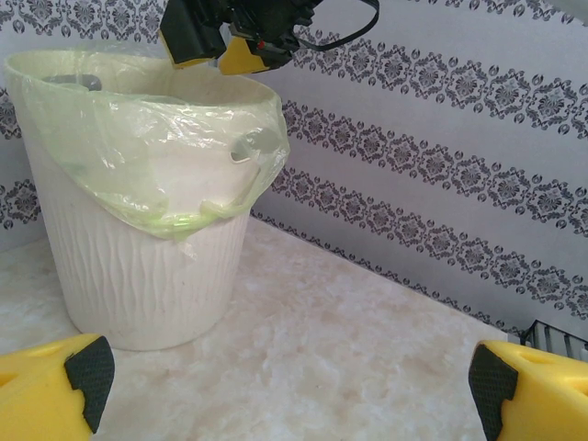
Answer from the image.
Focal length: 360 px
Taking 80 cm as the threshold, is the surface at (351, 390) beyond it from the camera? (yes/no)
no
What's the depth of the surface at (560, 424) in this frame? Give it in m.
It's about 0.065 m away.
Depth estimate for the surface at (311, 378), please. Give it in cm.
It's about 44.0 cm away.
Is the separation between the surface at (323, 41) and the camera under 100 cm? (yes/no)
yes
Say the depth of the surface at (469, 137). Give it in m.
0.583 m, roughly.
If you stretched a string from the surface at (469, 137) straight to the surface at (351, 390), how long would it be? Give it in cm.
Around 43.1 cm, point to point.
